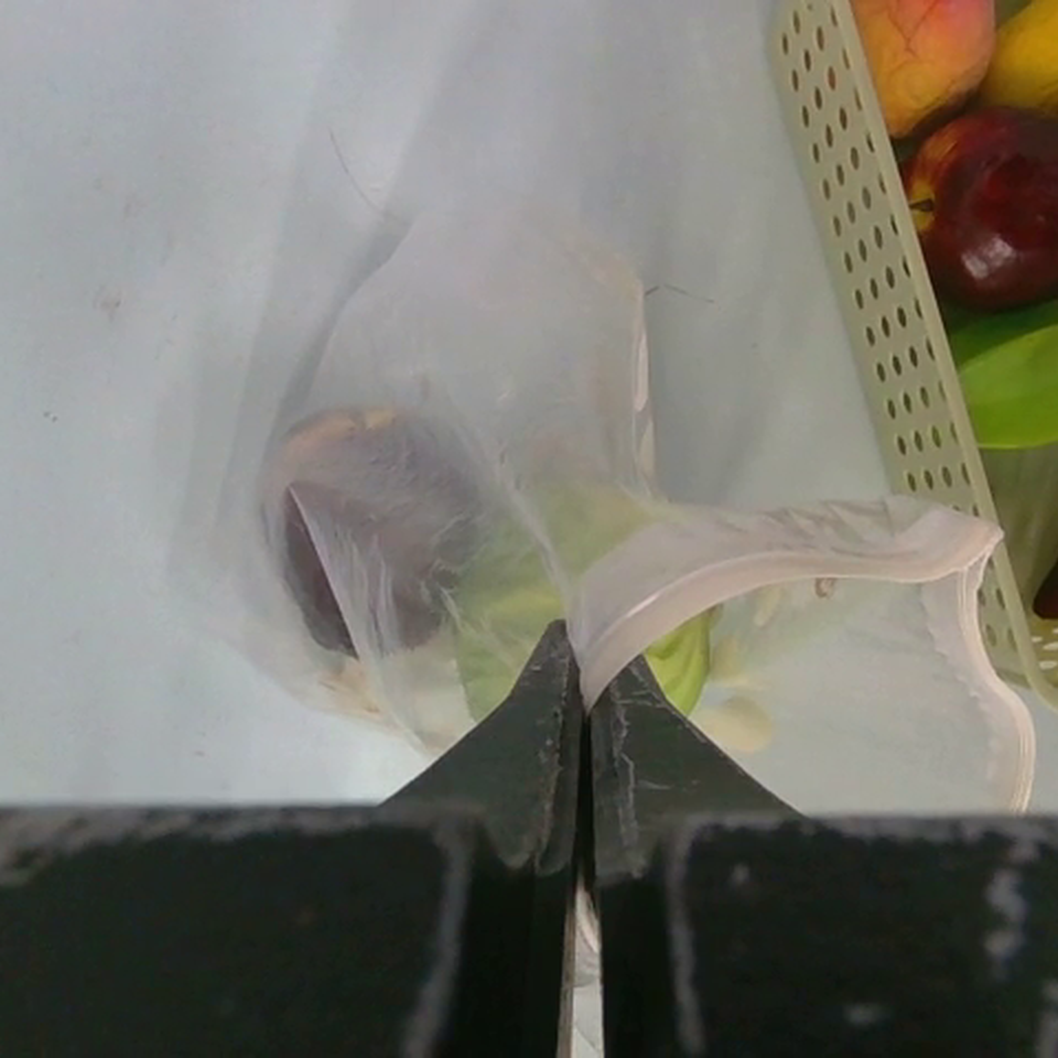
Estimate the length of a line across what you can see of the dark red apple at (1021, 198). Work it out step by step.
Actual span ≈ 7.0 cm
Edge pixels: (996, 110), (1050, 298)
Span in pixels = √((1050 − 996)² + (298 − 110)²) = 196 px
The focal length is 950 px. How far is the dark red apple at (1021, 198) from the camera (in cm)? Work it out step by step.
Distance = focal length × actual span / span in pixels = 950 × 7.0 / 196 = 33.9 cm
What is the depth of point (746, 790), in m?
0.087
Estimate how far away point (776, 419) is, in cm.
38.7
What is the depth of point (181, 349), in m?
0.356
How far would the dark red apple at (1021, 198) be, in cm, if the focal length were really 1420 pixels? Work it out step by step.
Distance = focal length × actual span / span in pixels = 1420 × 7.0 / 196 = 50.7 cm
